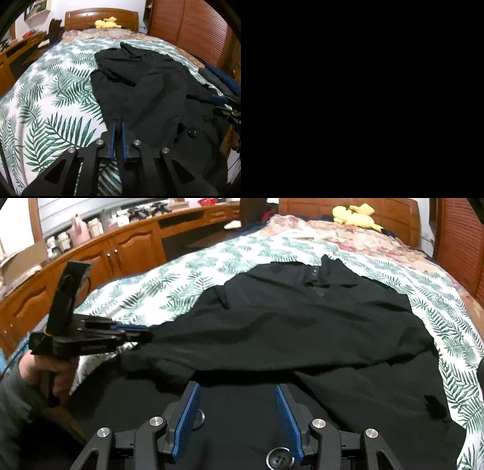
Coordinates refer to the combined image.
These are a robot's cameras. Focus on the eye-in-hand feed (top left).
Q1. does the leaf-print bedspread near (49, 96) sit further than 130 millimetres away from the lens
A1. Yes.

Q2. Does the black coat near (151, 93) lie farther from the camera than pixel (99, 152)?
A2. Yes.

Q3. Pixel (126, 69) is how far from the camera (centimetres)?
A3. About 25.9 centimetres.

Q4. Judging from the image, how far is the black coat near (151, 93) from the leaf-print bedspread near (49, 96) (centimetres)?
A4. About 24.2 centimetres.

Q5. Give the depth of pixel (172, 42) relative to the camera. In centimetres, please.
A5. About 96.3 centimetres.

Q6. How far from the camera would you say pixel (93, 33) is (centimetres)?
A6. About 102.1 centimetres.

